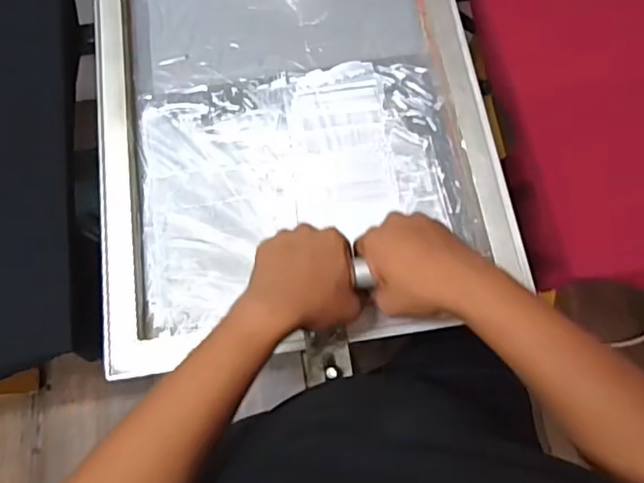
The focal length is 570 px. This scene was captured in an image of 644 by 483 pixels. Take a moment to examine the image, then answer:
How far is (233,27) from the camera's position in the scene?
72.7cm

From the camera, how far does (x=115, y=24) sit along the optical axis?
70.2 centimetres

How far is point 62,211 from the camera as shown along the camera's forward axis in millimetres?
674

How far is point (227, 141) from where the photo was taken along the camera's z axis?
0.69 metres

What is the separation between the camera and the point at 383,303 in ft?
1.71

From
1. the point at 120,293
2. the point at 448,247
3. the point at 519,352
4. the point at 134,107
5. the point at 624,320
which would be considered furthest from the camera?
the point at 624,320

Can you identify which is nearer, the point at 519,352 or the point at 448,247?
the point at 519,352

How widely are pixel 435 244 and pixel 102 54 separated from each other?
49.2 centimetres

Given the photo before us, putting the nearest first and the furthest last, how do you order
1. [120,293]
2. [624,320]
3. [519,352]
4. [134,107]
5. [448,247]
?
[519,352] < [448,247] < [120,293] < [134,107] < [624,320]

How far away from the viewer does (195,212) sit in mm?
671

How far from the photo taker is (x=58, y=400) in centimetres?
147.8

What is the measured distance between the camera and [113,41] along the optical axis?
2.275 feet

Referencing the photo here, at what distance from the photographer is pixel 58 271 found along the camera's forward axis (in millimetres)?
661

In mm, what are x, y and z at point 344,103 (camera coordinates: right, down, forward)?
(27, -176, 698)

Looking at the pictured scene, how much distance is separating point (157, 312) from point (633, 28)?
0.65 m

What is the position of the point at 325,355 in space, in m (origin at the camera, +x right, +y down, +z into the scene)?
(0.002, 0.116, 0.613)

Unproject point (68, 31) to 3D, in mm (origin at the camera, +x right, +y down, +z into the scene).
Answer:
(-361, -299, 764)

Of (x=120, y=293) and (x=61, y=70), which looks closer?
(x=120, y=293)

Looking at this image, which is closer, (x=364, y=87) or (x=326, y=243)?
(x=326, y=243)

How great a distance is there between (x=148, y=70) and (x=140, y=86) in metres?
0.03

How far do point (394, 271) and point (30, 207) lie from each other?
1.399 feet

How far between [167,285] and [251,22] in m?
0.36

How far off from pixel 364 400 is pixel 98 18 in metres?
0.58
